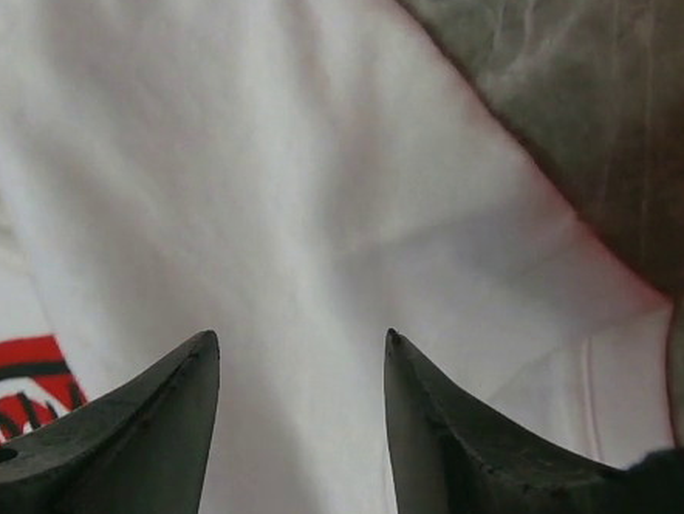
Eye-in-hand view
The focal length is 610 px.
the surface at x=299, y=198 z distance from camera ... 18.6 centimeters
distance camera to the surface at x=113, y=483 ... 7.5 centimeters
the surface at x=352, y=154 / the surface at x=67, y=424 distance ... 11.4 centimeters
